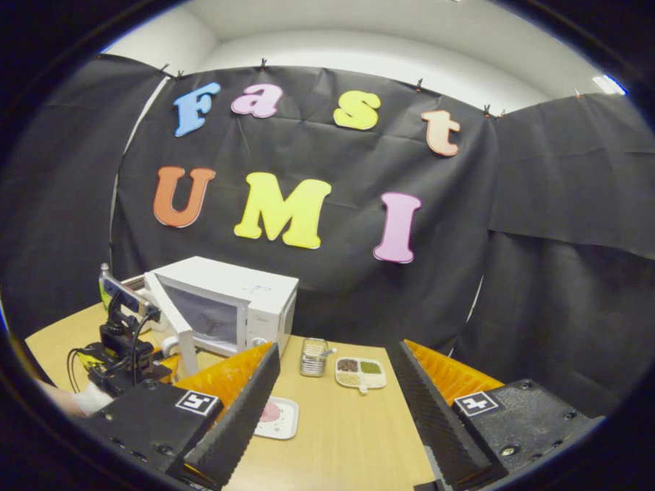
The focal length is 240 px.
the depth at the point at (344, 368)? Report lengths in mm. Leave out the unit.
615
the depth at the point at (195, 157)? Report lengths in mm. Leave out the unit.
869
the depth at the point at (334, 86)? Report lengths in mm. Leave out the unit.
895
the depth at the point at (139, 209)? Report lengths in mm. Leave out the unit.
879
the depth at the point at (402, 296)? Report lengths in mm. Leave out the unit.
939
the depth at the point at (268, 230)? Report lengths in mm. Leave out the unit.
935
